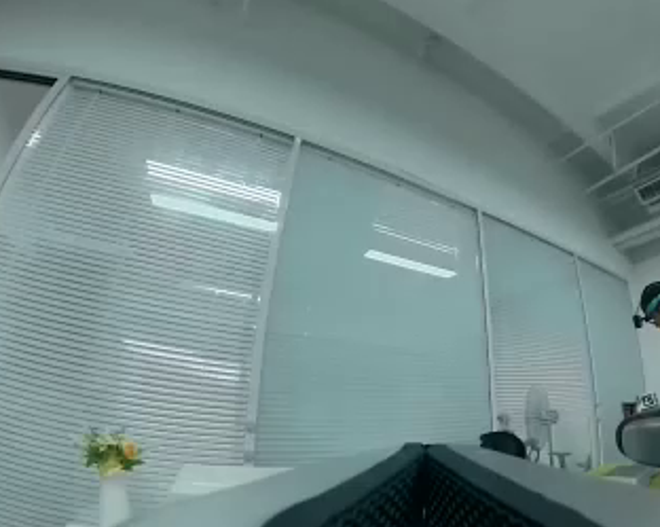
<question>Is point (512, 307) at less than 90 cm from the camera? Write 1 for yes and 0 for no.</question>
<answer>0</answer>
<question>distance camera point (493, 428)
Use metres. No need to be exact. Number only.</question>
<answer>1.26</answer>
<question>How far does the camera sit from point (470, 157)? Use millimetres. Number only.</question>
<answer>1950</answer>
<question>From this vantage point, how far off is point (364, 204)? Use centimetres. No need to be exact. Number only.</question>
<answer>152</answer>
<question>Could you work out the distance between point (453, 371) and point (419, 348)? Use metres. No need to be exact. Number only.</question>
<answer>0.21</answer>
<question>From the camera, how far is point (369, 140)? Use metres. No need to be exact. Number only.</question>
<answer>1.68</answer>
